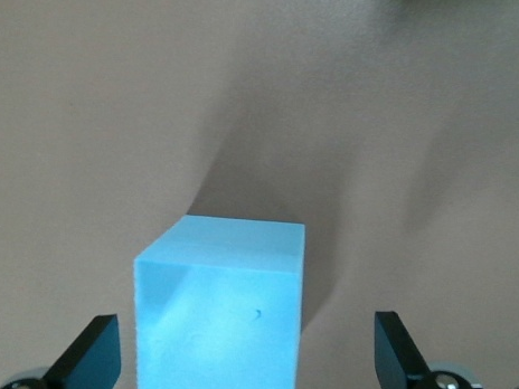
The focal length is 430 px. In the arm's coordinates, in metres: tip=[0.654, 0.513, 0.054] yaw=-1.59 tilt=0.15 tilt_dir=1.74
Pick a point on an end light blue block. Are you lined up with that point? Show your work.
End light blue block: pixel (219, 281)
Spot straight below the gripper: (247, 320)
Error right in the picture ≈ -0.007 m
Error up in the picture ≈ 0.020 m
Picture right, in the arm's axes = (cos(yaw), sin(yaw)) = (cos(-1.59), sin(-1.59)) = (-0.019, -1.000)
Picture up, in the arm's axes = (-sin(yaw), cos(yaw)) = (1.000, -0.019)
Move = error right · picture right + error up · picture up = -0.007 · (-0.019, -1.000) + 0.020 · (1.000, -0.019) = (0.020, 0.007) m
Target = tip + move = (0.654, 0.513) + (0.020, 0.007) = (0.674, 0.520) m
Length of the move = √(0.020² + 0.007²) = 0.021 m
Lined up (within 0.02 m)? 0.021 ≥ 0.02, so no
